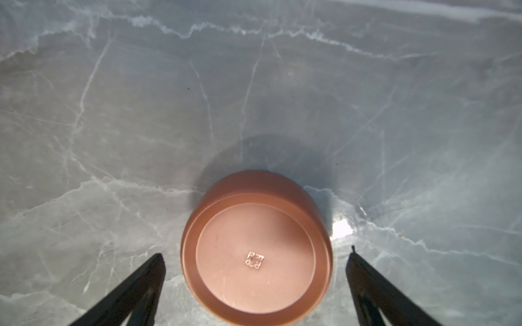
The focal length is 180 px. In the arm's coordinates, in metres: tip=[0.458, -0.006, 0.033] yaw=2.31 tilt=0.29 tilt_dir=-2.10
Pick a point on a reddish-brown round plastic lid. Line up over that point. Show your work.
Reddish-brown round plastic lid: pixel (256, 248)
Spot straight below the gripper: (257, 259)
Gap right in the image ≈ -0.001 m
Gap up in the image ≈ 0.006 m
Image right, in the arm's axes = (cos(yaw), sin(yaw)) = (cos(2.31), sin(2.31)) = (-0.674, 0.739)
Image up, in the arm's axes = (-sin(yaw), cos(yaw)) = (-0.739, -0.674)
Move = gap right × image right + gap up × image up = -0.001 × (-0.674, 0.739) + 0.006 × (-0.739, -0.674) = (-0.004, -0.005) m
Target = tip + move = (0.458, -0.006) + (-0.004, -0.005) = (0.454, -0.011) m
Distance to move = √((-0.004)² + (-0.005)²) = 0.006 m
Lined up before the move (within 0.02 m)? 0.006 < 0.02, so yes
